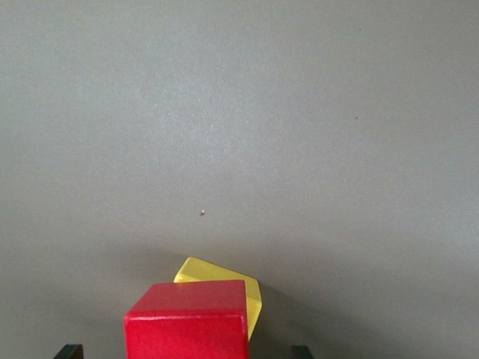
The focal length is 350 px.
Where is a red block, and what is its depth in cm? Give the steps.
Location: (185, 329)
Edges: (127, 357), (247, 351)
Size in the image = √((247 - 127)² + (357 - 351)²) = 120 px
True size ≈ 4.9 cm
Distance from the camera = focal length × true size / size in the image = 350 × 4.9 / 120 = 14.3 cm
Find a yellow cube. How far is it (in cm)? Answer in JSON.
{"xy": [195, 270], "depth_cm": 20.9}
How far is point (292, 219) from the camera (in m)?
0.23
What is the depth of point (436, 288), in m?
0.23
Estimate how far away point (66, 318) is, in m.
0.25
